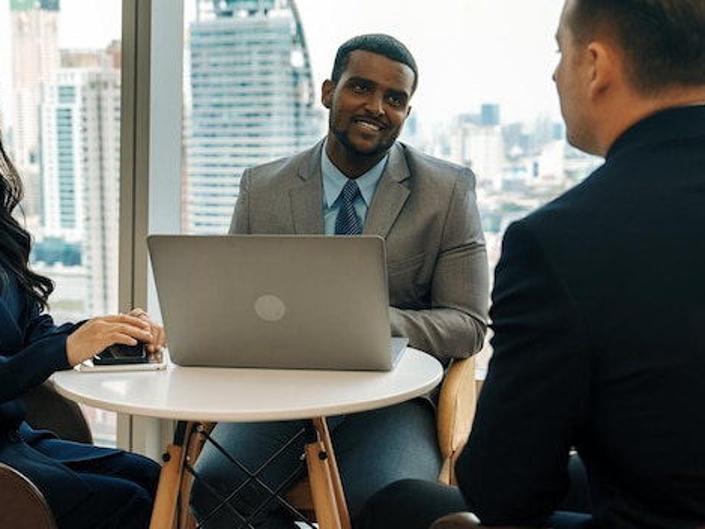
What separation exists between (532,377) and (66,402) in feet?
4.71

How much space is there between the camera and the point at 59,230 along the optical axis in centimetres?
338

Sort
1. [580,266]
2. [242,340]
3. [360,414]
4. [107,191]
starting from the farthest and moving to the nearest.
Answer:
[107,191] → [360,414] → [242,340] → [580,266]

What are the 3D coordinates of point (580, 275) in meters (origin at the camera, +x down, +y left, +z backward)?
(0.01, -0.29, -1.27)

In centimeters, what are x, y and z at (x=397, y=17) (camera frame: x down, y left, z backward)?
(-74, -13, -295)

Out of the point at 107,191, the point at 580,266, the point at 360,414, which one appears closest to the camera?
the point at 580,266

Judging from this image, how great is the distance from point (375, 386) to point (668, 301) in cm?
73

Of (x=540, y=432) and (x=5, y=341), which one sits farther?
(x=5, y=341)

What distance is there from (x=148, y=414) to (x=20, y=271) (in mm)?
766

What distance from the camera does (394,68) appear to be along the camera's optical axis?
2552 millimetres

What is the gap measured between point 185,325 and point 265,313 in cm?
18

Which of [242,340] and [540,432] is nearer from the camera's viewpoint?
[540,432]

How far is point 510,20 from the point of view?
2872 millimetres

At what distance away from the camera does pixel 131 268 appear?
3.09 m

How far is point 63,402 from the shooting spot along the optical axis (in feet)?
7.78

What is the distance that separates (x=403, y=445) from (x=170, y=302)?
0.69 metres

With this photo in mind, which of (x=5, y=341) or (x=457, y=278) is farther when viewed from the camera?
(x=457, y=278)

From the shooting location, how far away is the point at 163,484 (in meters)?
1.97

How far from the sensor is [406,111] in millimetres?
2606

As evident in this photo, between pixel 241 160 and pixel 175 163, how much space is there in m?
0.21

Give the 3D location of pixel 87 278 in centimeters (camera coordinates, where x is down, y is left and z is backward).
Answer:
(5, 92, -337)

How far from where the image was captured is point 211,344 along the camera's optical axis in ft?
6.46

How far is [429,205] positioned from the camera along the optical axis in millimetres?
2565
